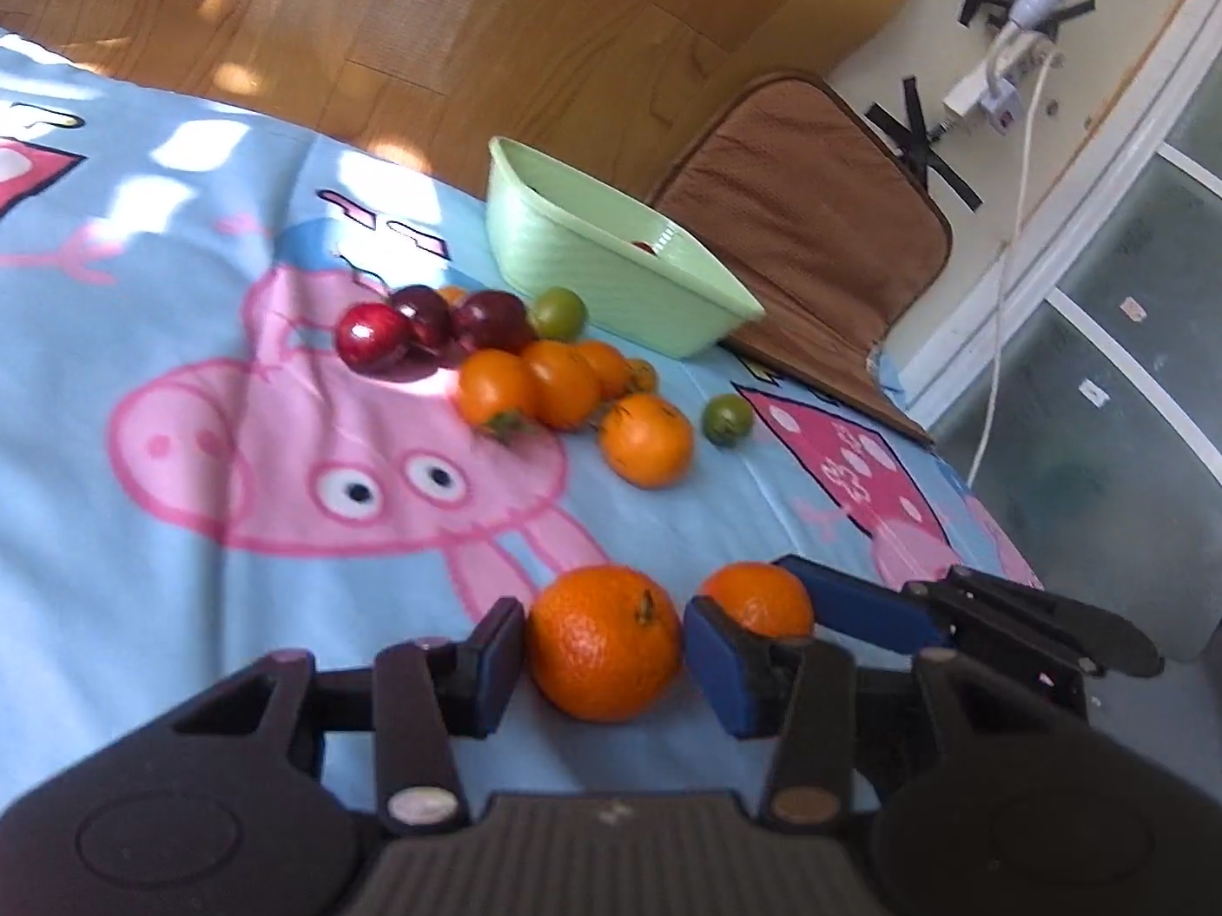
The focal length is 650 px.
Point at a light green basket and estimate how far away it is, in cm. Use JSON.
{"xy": [562, 227], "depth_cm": 30.3}
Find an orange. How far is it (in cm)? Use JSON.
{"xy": [605, 627], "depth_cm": 13.9}
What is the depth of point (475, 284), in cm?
31.5
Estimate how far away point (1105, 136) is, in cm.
58.9
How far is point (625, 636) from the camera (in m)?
0.14
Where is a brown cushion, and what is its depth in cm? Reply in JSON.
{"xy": [789, 188], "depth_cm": 54.8}
